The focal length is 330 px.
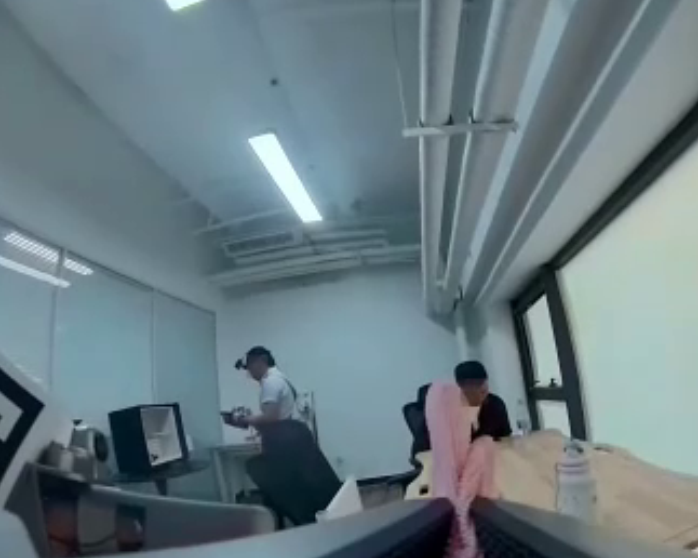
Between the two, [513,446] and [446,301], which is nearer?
[513,446]

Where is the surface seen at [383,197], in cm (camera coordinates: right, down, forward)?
(36.0, -91.3, 370.1)

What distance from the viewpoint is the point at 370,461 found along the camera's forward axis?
3.46 meters

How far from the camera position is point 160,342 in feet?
10.79

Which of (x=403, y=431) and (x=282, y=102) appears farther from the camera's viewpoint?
(x=403, y=431)

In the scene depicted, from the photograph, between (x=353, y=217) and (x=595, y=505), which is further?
(x=353, y=217)

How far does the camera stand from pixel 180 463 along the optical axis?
2382 mm

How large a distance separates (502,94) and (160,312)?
3554 millimetres

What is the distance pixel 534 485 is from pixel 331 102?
9.300 ft

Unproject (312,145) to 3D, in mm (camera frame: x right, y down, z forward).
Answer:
(-367, -1201, 3043)

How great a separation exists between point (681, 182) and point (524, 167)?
694mm

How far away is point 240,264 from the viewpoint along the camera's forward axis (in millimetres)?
4218

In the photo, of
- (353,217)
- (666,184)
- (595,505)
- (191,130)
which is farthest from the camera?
(353,217)

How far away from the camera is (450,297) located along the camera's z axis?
315.9 centimetres

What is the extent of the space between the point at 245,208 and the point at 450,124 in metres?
3.19

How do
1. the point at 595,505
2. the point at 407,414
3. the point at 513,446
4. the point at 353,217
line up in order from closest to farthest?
the point at 595,505
the point at 513,446
the point at 407,414
the point at 353,217

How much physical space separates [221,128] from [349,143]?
1.11 meters

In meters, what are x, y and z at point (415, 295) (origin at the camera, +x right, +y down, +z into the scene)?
(0.812, 0.190, 3.988)

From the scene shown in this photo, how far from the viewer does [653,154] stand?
80.8 cm

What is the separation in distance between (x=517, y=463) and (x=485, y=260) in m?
1.69

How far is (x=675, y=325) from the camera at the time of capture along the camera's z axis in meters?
0.79

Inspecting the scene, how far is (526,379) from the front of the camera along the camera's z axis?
239.5 cm

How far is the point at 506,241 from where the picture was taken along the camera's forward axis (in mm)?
2007
